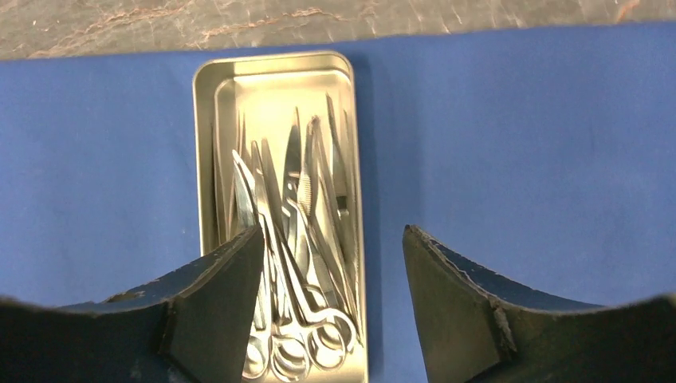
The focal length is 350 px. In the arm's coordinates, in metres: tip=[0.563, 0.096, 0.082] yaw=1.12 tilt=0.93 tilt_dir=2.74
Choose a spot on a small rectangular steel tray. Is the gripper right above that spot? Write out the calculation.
Small rectangular steel tray: at (264, 93)
Spot straight below the gripper: (339, 224)
Offset right in the image ≈ -0.046 m
Offset up in the image ≈ 0.080 m
Image right, in the arm's axes = (cos(yaw), sin(yaw)) = (cos(1.12), sin(1.12)) = (0.436, 0.900)
Image up, in the arm's axes = (-sin(yaw), cos(yaw)) = (-0.900, 0.436)
Move = offset right × image right + offset up × image up = -0.046 × (0.436, 0.900) + 0.080 × (-0.900, 0.436) = (-0.092, -0.007) m
New position = tip + move = (0.563, 0.096) + (-0.092, -0.007) = (0.471, 0.089) m
Distance to move = √((-0.092)² + (-0.007)²) = 0.092 m
Lined up (within 0.02 m)? 0.092 ≥ 0.02, so no
